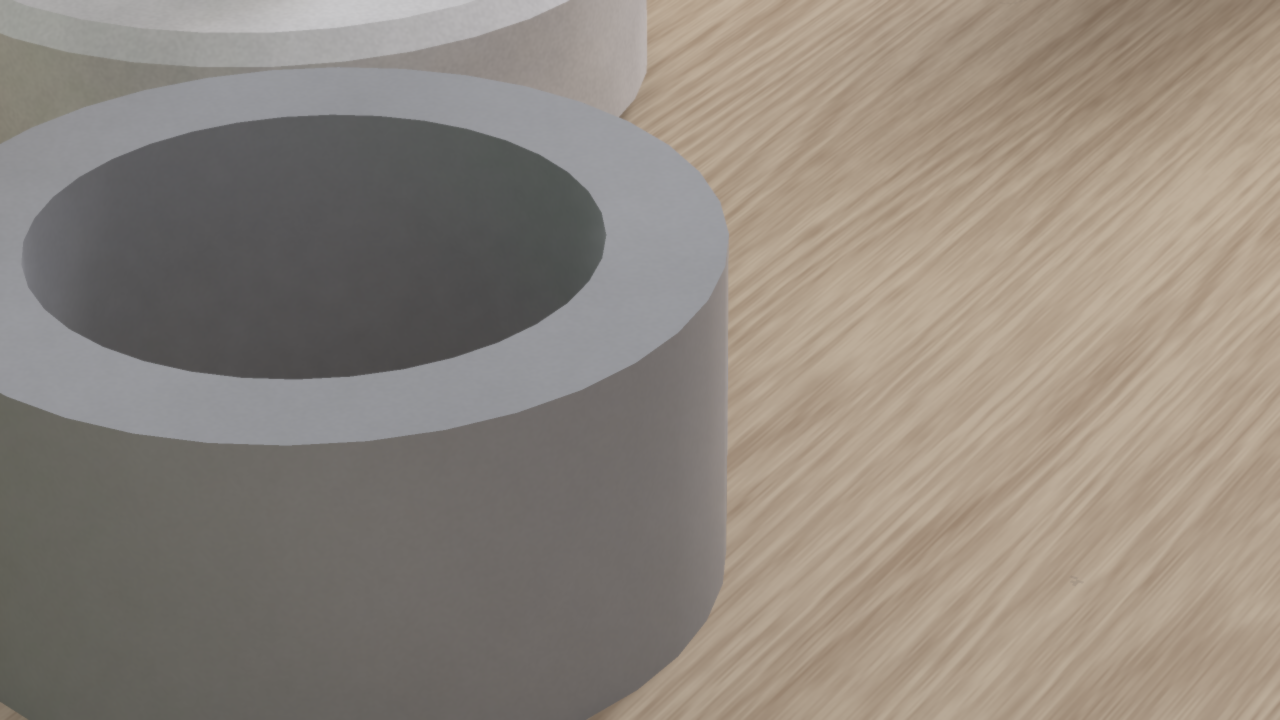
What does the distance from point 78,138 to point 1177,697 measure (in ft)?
0.549

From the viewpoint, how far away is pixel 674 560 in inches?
19.06

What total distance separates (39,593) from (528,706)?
6.2 cm

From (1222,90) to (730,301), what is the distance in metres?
0.115

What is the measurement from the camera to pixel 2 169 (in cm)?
51.0

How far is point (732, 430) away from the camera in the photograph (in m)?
0.544

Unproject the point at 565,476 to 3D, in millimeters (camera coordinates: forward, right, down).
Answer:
(460, -9, 14)

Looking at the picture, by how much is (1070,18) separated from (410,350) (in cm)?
18.1

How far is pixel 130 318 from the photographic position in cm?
52.6

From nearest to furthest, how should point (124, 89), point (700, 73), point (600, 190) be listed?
point (600, 190)
point (124, 89)
point (700, 73)

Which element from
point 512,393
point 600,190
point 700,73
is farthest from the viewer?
point 700,73

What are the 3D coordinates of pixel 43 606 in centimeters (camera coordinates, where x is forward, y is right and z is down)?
(46.8, -7.4, 3.1)

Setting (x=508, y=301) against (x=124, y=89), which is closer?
(x=508, y=301)

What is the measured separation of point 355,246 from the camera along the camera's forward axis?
53.5cm

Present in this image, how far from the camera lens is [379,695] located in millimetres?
463

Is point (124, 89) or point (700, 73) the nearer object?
point (124, 89)

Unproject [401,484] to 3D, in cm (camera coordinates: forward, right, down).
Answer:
(45.0, -2.8, 1.5)

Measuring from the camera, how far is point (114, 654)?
0.465 meters

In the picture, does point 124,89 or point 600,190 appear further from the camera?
point 124,89

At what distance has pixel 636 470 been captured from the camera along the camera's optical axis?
1.540 ft

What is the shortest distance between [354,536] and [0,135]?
0.175 meters

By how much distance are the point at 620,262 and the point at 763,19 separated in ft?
0.640

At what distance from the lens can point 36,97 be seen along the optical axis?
0.594 meters
